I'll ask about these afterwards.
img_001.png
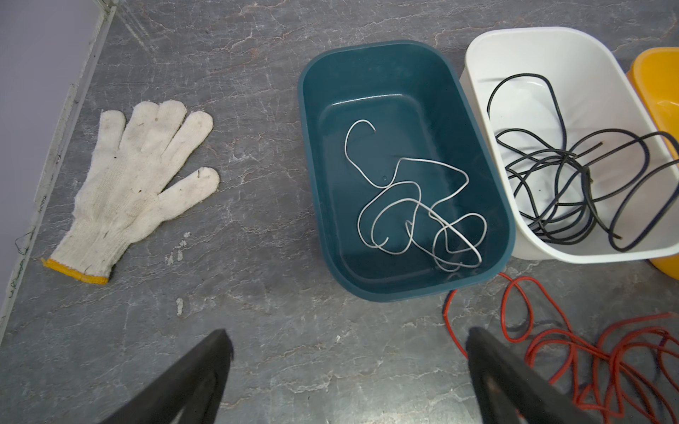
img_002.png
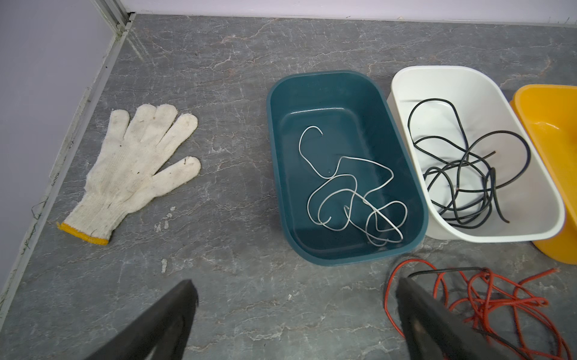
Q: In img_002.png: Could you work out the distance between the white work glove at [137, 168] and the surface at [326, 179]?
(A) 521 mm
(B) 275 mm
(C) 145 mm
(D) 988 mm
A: B
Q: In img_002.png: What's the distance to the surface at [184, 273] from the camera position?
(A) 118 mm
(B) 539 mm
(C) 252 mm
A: C
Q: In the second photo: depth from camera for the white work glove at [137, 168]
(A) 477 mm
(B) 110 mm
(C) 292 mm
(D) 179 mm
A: C
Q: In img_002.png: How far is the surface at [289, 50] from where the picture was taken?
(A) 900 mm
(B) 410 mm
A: B
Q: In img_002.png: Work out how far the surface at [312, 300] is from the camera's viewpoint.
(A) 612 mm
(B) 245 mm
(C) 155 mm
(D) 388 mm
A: B
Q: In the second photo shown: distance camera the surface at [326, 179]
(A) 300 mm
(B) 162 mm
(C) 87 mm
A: A
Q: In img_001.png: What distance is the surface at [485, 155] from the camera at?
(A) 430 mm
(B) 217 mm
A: B
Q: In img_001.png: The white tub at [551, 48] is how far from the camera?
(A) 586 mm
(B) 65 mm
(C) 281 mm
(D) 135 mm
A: C
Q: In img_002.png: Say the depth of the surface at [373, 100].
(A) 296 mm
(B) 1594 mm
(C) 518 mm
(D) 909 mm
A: A
